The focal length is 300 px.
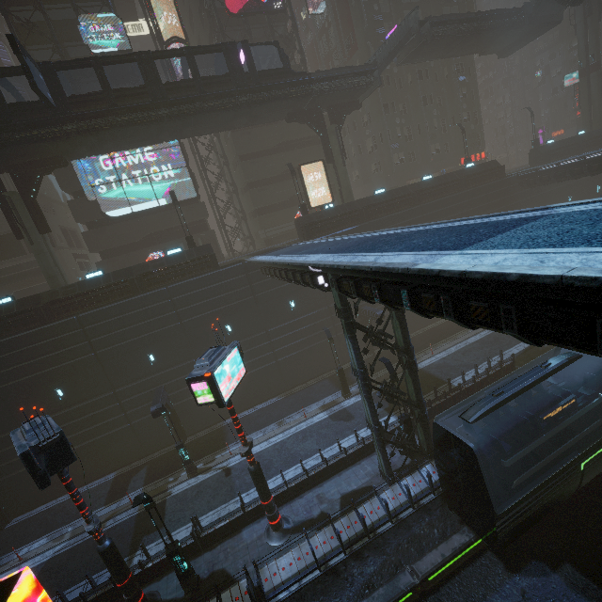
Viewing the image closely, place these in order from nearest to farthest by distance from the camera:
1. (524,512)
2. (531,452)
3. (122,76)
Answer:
(524,512) < (531,452) < (122,76)

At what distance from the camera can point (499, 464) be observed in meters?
13.0

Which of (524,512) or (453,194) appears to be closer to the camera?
(524,512)

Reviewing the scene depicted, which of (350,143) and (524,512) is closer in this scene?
(524,512)

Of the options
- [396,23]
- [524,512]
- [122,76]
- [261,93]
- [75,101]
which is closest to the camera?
[524,512]

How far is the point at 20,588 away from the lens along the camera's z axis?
1559 centimetres

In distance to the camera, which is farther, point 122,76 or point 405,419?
point 122,76

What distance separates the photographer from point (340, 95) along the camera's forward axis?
2697cm

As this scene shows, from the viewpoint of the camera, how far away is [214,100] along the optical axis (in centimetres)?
2230

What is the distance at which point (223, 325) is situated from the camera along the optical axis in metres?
24.2

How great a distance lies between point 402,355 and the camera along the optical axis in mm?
14055

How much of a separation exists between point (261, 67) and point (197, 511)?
38491 millimetres

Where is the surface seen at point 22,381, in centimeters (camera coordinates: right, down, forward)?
(-1856, 535, 2003)

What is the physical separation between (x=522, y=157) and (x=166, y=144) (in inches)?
2870

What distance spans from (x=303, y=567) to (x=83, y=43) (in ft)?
143

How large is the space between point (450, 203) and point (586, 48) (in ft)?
109

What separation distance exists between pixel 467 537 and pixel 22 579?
22.6m

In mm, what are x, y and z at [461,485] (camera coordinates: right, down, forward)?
(6256, 7210, 11742)

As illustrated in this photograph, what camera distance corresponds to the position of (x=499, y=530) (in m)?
10.7

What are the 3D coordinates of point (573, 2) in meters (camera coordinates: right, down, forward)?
(25.88, -28.39, 28.61)

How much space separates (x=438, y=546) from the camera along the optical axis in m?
12.3

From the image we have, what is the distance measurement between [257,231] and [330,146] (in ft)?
46.4

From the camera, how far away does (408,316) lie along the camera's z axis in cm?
3036
